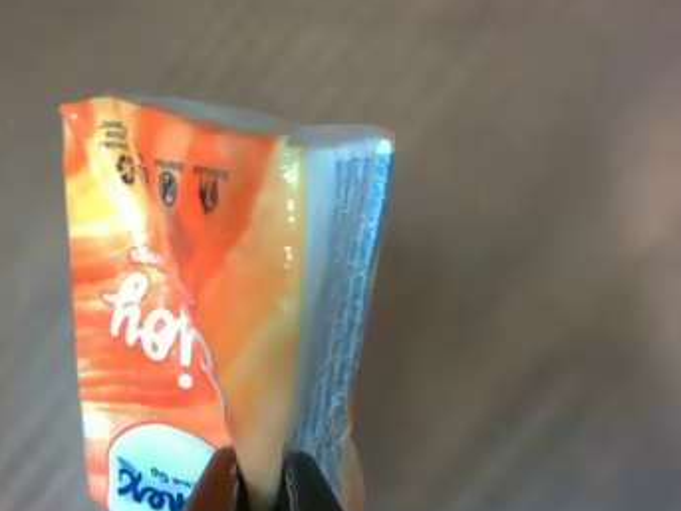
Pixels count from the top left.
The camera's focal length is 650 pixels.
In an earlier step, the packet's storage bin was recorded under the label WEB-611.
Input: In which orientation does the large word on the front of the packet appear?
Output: Upside down
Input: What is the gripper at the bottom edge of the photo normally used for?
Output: It is normally used for grasping and holding objects.
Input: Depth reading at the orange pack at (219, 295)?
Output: 0.081 metres
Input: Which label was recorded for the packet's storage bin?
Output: The label recorded for the storage bin was WEB-611.
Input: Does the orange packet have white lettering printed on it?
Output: Yes, the orange packet has white lettering printed on it.
